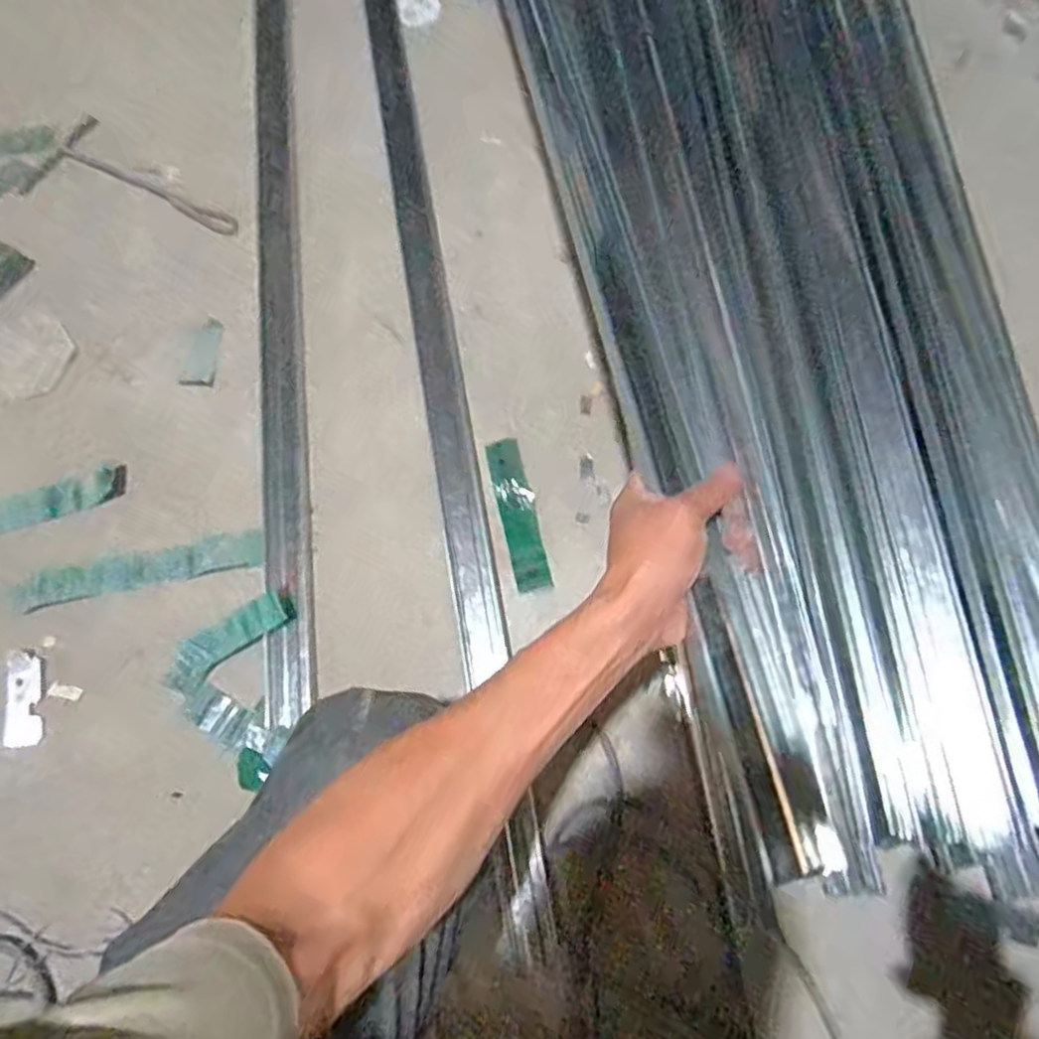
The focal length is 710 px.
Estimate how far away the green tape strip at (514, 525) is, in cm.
80.5
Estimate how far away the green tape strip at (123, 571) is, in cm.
78.8
